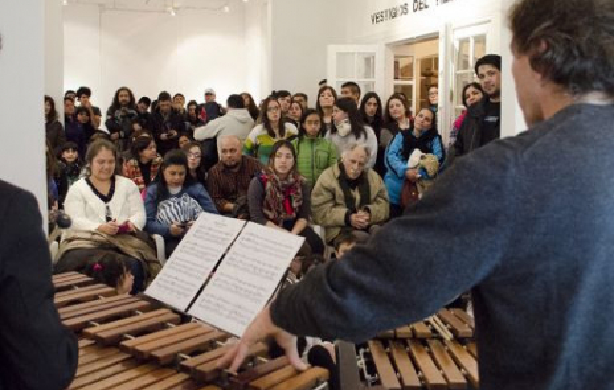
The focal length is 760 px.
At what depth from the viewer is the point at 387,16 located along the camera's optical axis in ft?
32.3

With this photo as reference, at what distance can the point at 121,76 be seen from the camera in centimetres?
1670

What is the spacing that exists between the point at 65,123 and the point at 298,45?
3.72 metres

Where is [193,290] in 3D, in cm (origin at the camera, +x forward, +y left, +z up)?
(236, 35, -29)

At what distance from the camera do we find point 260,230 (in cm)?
227

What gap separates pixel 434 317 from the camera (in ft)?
9.50

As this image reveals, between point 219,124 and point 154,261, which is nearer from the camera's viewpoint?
point 154,261

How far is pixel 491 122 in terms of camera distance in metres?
5.15

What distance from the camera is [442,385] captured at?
2.42 meters

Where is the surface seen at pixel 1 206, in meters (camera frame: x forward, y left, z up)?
(1.28, 0.51, -0.02)

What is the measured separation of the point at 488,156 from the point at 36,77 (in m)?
3.18

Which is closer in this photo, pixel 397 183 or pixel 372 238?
pixel 372 238

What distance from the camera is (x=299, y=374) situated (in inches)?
73.0

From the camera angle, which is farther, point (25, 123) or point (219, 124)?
point (219, 124)

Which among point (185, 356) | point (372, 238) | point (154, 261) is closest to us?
point (372, 238)

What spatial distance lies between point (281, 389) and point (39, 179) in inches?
99.1

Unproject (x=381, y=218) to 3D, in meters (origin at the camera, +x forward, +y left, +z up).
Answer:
(5.85, -0.57, -0.18)

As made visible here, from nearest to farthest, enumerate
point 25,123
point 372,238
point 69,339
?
point 372,238 → point 69,339 → point 25,123

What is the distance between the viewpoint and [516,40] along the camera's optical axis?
1.21m

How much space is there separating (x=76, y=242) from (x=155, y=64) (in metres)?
12.7

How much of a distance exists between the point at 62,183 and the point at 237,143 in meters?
1.67

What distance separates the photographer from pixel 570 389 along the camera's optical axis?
1.06 m

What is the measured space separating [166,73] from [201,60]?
2.78 ft
